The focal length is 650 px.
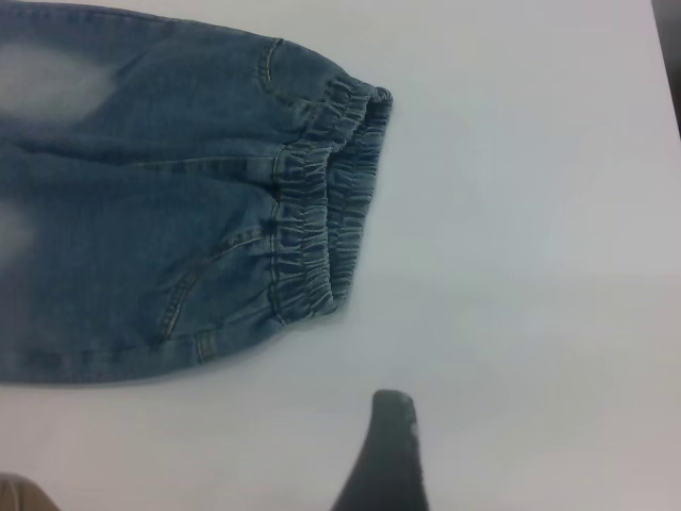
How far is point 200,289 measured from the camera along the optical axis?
0.468m

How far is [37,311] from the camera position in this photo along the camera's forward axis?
0.471m

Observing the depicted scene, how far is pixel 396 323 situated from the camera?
0.452 meters

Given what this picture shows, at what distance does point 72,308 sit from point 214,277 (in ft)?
0.339

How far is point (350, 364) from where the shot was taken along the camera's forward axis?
43.9cm

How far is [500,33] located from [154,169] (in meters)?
0.333

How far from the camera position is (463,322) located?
0.447m

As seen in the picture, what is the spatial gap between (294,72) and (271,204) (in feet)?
0.424

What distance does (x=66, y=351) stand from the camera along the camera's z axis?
45.2 cm

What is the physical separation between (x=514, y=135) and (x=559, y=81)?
0.244 ft

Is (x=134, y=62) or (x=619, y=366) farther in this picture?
(x=134, y=62)

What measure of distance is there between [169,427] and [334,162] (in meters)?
0.234

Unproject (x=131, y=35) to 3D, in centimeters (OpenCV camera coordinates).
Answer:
(-18.5, -20.6, 59.5)

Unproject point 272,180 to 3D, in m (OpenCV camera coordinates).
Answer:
(-0.048, -0.063, 0.505)

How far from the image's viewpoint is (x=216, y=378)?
0.440 metres

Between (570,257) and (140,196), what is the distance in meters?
0.331

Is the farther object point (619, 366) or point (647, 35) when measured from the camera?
point (647, 35)

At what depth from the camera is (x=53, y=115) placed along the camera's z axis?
562 mm

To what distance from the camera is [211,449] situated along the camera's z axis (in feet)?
1.362

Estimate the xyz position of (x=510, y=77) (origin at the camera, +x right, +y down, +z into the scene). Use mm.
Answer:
(152, -160, 565)
